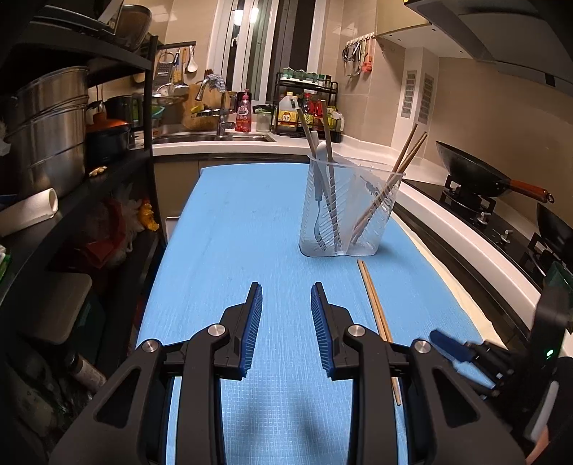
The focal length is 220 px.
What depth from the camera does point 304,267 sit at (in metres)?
0.329

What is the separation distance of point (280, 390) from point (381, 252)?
303 mm

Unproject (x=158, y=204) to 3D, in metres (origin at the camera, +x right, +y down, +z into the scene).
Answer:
(-0.594, -0.128, 0.906)

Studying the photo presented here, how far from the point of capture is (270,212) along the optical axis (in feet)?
1.538

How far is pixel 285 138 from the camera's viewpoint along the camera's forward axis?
3.735ft

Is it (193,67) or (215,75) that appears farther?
(193,67)

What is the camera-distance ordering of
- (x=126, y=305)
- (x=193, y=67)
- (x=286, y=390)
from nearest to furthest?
(x=286, y=390) < (x=126, y=305) < (x=193, y=67)

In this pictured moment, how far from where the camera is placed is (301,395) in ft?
0.539

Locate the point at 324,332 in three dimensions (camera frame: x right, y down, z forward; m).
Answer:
(0.016, 0.041, 0.084)

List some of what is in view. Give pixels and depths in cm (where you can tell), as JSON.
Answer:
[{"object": "chopsticks", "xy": [373, 304], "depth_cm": 26.8}, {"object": "wok", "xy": [475, 171]}, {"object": "holder", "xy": [350, 211], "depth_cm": 32.2}, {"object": "sink", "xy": [214, 137]}]

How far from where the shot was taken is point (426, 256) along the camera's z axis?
0.388m

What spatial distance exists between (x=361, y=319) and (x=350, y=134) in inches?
46.80

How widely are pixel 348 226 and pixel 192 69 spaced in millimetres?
1410

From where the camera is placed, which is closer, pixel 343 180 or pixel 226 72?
pixel 343 180

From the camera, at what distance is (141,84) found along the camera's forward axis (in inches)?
38.00

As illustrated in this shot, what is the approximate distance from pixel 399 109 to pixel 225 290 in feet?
4.236

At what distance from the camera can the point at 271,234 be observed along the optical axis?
0.398m

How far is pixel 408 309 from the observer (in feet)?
0.871
